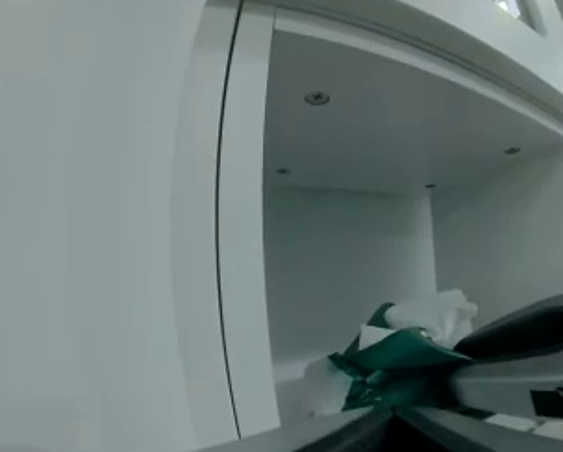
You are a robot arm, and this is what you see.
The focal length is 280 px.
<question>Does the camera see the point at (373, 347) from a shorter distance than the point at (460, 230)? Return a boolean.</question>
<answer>true</answer>
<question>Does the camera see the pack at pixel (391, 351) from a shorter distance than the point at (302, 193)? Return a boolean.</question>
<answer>true</answer>
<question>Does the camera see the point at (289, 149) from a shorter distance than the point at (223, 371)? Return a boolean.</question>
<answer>false</answer>
